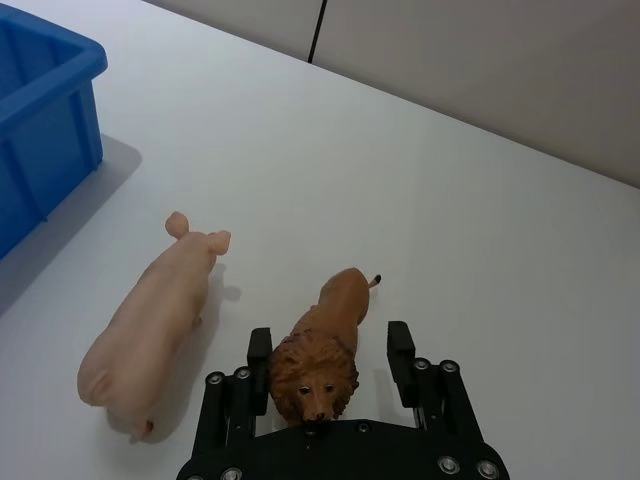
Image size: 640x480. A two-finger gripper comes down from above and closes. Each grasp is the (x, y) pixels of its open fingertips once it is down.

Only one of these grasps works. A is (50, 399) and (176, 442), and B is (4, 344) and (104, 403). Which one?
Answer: A

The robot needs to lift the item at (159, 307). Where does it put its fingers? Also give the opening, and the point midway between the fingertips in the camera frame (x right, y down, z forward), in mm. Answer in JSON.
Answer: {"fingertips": [[111, 311], [218, 346]], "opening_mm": 50, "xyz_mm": [-68, 39, 174]}

